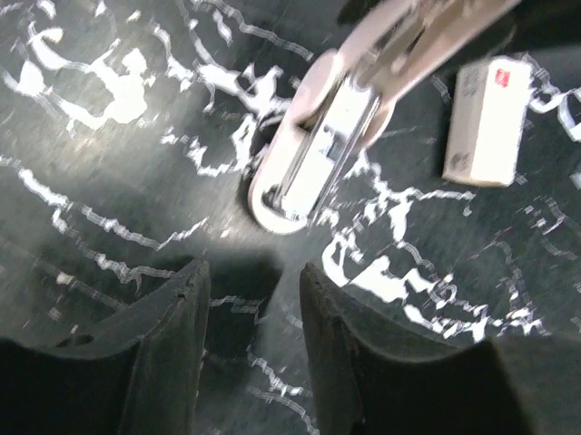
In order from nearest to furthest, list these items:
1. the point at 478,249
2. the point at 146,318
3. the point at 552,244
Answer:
the point at 146,318 → the point at 478,249 → the point at 552,244

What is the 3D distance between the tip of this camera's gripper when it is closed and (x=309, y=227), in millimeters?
33

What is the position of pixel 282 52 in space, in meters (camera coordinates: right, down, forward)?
(-0.003, -0.066, 0.157)

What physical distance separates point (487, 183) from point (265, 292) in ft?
0.402

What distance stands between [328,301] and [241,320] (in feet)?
0.217

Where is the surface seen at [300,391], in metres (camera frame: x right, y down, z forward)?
(0.004, 0.076, 0.172)

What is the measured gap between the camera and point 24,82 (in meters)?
0.119

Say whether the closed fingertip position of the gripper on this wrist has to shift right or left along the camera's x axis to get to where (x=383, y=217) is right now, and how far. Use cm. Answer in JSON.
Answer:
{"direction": "right", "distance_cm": 5.7}

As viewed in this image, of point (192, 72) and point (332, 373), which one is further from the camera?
point (192, 72)

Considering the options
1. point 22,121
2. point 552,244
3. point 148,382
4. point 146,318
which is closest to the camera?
point 148,382

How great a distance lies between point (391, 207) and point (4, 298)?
0.519 ft

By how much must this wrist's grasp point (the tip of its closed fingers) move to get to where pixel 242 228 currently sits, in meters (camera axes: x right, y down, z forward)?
(-0.005, -0.015, 0.007)

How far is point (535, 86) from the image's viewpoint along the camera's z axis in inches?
8.77

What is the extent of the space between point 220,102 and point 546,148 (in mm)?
189

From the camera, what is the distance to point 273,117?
0.158m

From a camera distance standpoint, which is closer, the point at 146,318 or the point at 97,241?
the point at 146,318

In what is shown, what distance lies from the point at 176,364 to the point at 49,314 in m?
0.070

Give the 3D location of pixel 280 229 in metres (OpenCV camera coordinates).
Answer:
(-0.004, 0.005, 0.158)

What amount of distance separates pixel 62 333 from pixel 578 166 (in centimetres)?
28.3

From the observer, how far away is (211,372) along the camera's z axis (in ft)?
0.504

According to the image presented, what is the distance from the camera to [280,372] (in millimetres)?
167

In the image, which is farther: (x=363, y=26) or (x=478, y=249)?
(x=478, y=249)

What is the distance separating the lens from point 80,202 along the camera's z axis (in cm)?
12.9

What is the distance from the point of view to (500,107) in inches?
7.22

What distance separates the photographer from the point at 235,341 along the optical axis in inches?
6.18

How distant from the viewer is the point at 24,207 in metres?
0.122

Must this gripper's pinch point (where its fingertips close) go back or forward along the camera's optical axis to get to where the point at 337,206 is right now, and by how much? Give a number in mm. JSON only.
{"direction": "forward", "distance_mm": 25}
